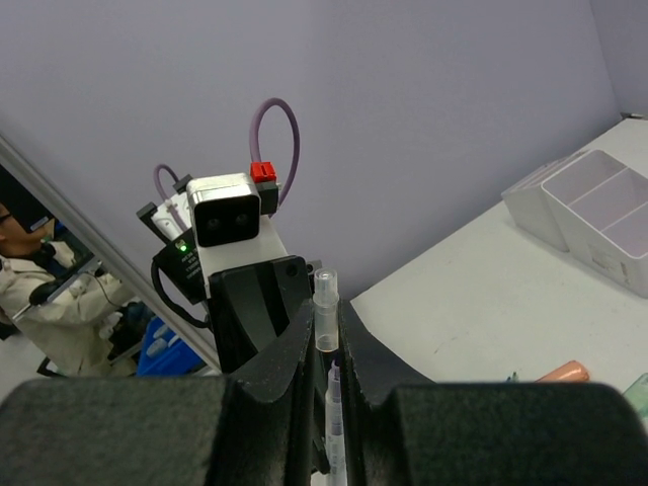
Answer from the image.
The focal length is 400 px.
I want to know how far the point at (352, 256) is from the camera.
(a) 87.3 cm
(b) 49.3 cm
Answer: (a) 87.3 cm
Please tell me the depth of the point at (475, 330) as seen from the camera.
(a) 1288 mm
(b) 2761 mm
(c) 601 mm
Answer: (c) 601 mm
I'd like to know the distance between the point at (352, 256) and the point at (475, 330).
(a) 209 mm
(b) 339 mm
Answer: (b) 339 mm
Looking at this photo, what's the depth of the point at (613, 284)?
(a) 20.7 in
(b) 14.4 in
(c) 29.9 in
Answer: (a) 20.7 in
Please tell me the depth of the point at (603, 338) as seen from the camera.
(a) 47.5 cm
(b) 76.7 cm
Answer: (a) 47.5 cm
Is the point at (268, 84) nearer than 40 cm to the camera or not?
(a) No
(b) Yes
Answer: (a) No
